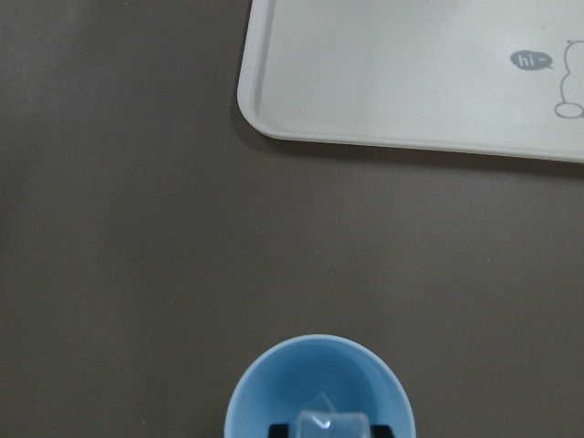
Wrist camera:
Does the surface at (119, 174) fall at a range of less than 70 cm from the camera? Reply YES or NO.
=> YES
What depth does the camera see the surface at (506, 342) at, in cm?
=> I'd estimate 25.1 cm.
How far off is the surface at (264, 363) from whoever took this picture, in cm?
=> Somewhere near 18.7 cm.
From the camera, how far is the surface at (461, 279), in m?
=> It's roughly 0.262 m from the lens.
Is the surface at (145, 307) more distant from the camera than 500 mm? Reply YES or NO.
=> NO
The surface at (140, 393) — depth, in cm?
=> Close to 25.7 cm.
